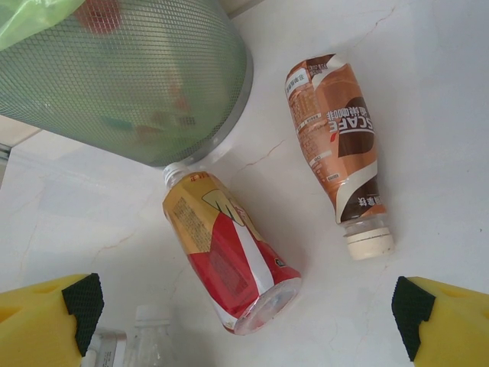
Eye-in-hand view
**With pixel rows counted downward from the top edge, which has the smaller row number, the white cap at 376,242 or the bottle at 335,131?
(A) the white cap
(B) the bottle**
B

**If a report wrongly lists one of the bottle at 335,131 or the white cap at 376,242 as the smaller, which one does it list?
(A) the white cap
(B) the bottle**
B

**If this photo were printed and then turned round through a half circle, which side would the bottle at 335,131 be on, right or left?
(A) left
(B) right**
A

